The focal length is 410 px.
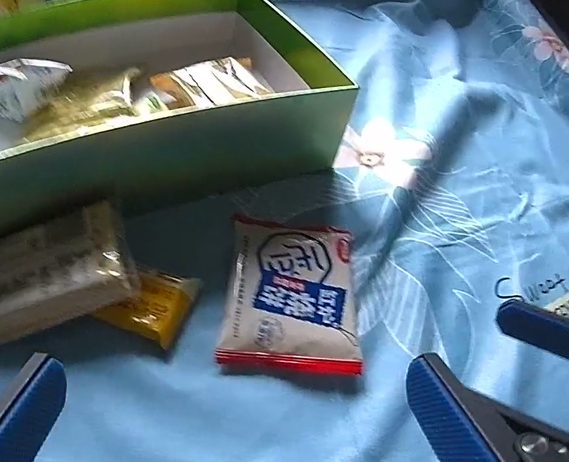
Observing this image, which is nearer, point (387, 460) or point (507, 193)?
point (387, 460)

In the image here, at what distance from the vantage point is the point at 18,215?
0.625 ft

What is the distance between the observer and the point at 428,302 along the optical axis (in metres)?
0.235

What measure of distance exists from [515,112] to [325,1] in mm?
289

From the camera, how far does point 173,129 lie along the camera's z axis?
0.202m

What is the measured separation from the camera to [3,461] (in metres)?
0.061

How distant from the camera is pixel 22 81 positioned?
0.241 meters

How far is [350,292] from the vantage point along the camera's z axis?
0.218 meters

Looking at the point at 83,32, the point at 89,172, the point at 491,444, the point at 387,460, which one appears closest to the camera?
the point at 491,444

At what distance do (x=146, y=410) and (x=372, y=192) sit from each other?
199 millimetres

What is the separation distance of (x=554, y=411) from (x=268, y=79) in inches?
13.45

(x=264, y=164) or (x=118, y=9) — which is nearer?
(x=264, y=164)

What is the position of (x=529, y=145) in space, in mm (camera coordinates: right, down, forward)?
(280, -96, 398)

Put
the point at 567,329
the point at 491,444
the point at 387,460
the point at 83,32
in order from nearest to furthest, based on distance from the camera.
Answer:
the point at 491,444, the point at 567,329, the point at 387,460, the point at 83,32

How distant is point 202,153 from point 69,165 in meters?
0.075

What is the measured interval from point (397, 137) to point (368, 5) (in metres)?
0.308

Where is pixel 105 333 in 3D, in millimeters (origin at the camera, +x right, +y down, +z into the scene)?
(-90, 52, 190)

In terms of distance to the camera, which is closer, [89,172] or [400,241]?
[89,172]

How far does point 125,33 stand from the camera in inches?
12.82

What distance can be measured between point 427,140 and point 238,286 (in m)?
0.201

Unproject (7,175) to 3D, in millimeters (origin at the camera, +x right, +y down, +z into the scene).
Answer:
(-137, -29, 169)

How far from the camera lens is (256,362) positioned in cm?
19.2

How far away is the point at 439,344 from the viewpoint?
0.219m
